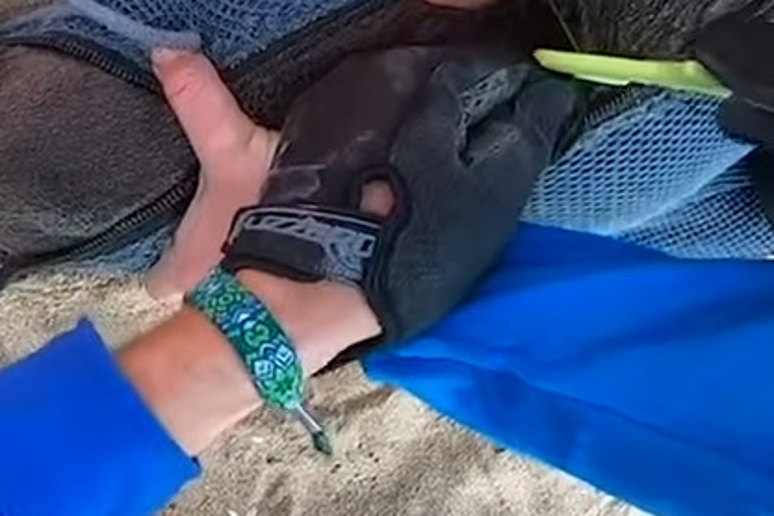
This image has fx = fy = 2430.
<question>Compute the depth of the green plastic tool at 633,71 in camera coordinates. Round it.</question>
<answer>The z-distance from the camera to the green plastic tool at 633,71 is 90 cm.</answer>
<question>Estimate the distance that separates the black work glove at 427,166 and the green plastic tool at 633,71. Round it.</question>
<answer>distance from the black work glove at 427,166 to the green plastic tool at 633,71 is roughly 8 cm</answer>
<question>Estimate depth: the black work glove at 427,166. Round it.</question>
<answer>From the viewpoint of this photo, the black work glove at 427,166 is 90 cm away.</answer>
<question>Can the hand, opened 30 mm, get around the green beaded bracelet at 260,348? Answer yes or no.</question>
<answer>Yes</answer>
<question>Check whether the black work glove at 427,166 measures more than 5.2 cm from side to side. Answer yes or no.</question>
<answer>Yes</answer>
